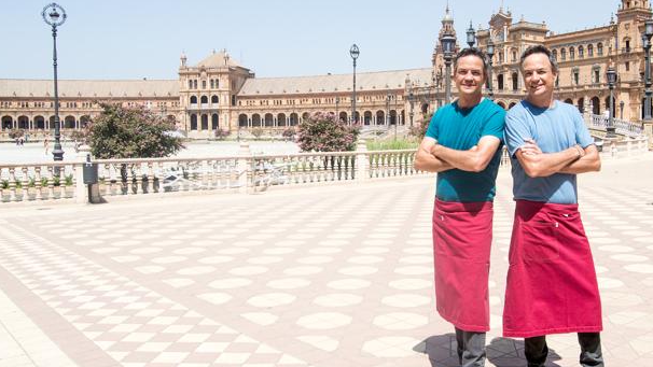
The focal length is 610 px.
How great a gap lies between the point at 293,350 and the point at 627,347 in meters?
2.53

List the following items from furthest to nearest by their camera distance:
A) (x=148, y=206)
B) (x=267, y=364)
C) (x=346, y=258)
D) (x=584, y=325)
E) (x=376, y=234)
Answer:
(x=148, y=206), (x=376, y=234), (x=346, y=258), (x=267, y=364), (x=584, y=325)

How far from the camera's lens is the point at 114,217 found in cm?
1234

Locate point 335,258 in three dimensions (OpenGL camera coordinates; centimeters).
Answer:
(12, -100, -803)

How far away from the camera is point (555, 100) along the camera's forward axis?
3858 mm

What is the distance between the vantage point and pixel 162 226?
1111cm

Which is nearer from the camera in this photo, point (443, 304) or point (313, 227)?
point (443, 304)

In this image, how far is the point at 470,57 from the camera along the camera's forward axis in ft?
12.3

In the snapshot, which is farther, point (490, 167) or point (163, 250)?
point (163, 250)

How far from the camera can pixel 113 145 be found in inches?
866

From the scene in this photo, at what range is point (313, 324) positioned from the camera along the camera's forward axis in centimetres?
529

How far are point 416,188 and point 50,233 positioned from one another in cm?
1078

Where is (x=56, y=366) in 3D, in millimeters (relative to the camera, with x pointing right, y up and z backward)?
(-1980, -1344, -4432)

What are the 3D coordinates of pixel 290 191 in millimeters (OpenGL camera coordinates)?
(-1055, -221, -17699)

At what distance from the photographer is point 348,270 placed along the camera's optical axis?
289 inches

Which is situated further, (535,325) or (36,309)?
(36,309)

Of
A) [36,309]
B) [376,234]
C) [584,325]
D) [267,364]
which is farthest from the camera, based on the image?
[376,234]

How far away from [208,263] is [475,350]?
4.87 meters

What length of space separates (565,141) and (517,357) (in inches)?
68.5

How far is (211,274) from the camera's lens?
724cm

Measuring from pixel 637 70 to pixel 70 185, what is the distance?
246 feet

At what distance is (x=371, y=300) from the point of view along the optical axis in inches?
237

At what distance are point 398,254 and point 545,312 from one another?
4.65 metres
